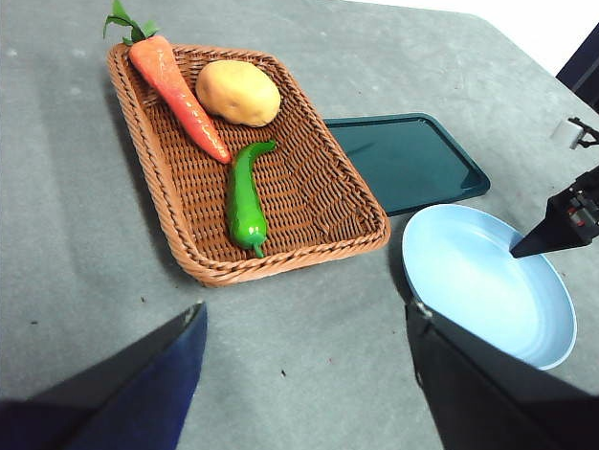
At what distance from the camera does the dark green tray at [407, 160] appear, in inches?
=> 22.3 inches
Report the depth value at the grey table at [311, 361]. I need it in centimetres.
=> 34.9 centimetres
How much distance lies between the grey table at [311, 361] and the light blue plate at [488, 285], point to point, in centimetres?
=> 23.1 centimetres
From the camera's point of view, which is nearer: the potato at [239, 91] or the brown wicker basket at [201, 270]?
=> the brown wicker basket
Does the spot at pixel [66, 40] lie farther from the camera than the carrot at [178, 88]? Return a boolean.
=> true
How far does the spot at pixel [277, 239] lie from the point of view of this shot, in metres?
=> 0.404 metres
